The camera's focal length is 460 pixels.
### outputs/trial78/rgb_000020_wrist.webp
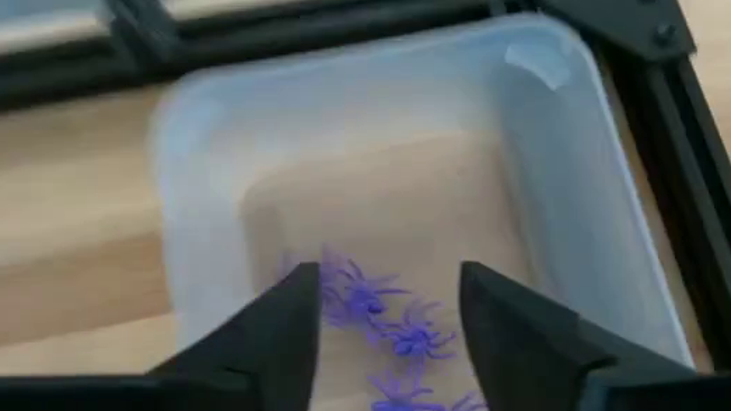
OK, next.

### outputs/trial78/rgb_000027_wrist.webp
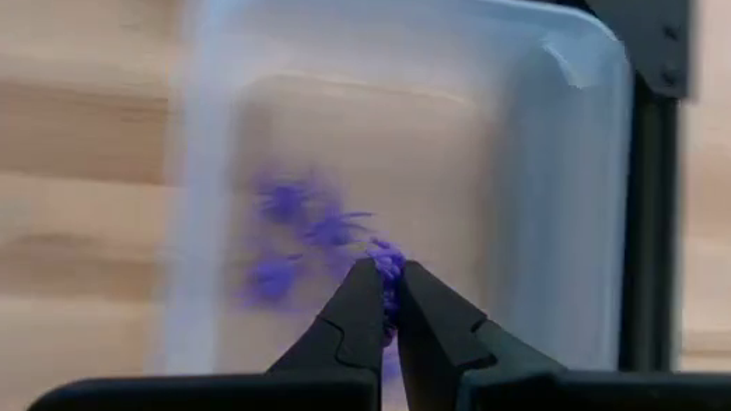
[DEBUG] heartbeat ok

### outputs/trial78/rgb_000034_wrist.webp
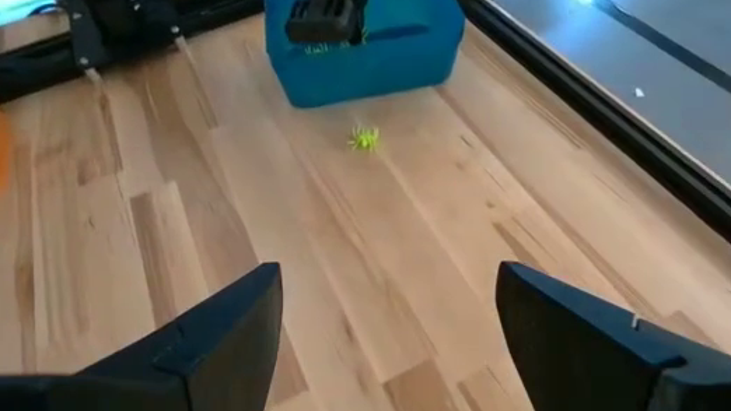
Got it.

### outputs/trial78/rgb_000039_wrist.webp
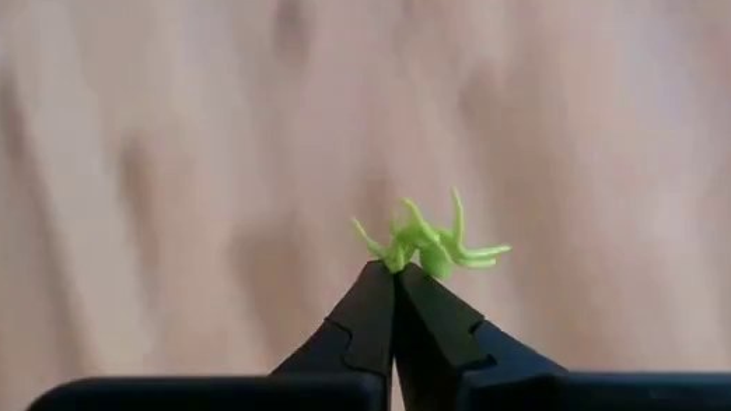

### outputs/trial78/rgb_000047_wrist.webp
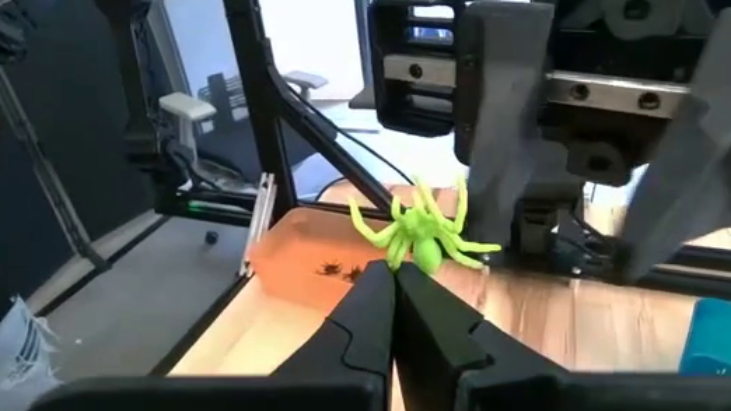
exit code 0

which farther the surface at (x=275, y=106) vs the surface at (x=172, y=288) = surface at (x=172, y=288)
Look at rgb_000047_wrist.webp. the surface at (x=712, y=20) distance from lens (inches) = 5.5
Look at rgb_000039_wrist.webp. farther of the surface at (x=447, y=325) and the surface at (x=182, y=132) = surface at (x=182, y=132)
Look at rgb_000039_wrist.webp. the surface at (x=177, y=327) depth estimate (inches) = 9.3
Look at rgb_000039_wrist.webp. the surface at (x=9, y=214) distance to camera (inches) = 9.3
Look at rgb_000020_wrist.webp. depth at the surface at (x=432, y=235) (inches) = 7.3
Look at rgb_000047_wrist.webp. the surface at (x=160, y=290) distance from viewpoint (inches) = 76.1
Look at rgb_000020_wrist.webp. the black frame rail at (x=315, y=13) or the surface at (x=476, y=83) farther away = black frame rail at (x=315, y=13)
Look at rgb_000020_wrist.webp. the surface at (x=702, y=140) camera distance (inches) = 7.1
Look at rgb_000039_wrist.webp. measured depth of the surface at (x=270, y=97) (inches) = 9.3
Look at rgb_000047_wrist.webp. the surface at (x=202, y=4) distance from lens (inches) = 71.9
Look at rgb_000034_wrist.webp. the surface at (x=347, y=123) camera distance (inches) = 17.4
